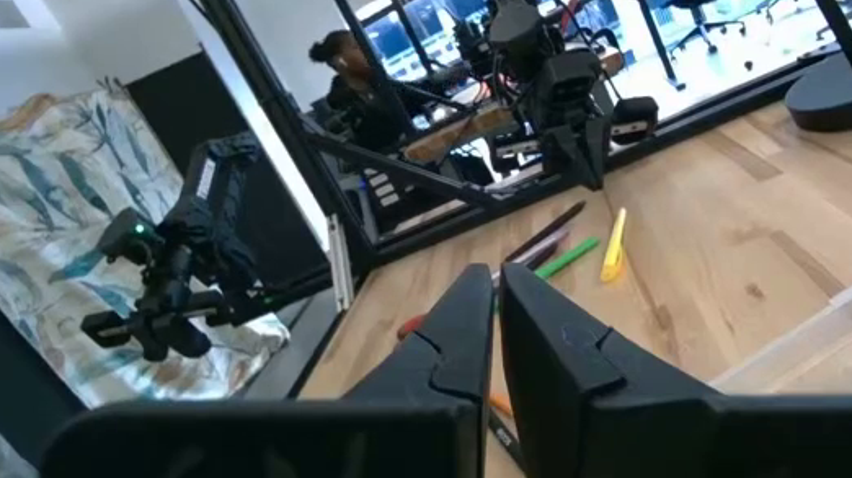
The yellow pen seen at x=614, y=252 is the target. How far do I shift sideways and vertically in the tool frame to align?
0.146 m right; 0.171 m down
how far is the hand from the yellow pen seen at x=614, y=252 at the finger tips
0.439 m
